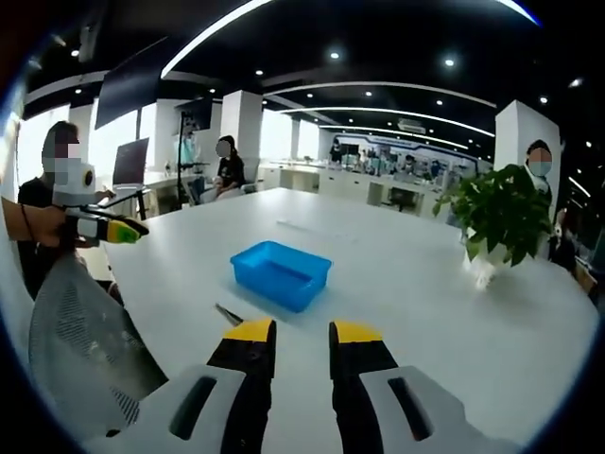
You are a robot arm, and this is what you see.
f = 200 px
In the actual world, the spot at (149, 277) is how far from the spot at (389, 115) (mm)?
Estimated: 6037 mm.
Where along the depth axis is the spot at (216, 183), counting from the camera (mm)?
2528 mm or so.
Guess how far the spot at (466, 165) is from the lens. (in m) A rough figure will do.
Approximately 3.90 m.
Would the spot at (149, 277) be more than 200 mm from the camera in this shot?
yes
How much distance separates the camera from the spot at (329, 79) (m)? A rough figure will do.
Depth: 3.06 m.
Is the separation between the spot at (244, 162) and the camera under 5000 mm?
yes
